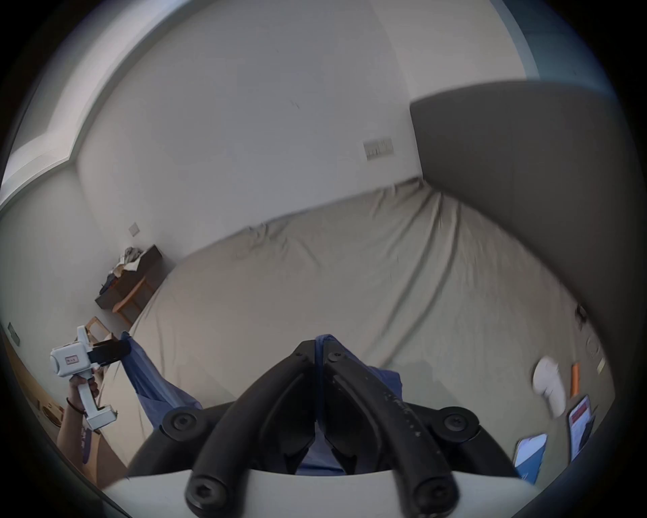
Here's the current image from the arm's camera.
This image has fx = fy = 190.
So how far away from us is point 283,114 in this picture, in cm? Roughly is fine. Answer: Estimated at 89 cm.
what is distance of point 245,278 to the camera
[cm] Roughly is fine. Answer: That's 78 cm.
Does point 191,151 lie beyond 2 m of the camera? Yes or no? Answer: no
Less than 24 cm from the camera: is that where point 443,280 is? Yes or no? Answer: no
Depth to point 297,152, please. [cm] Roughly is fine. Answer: Looks like 102 cm.
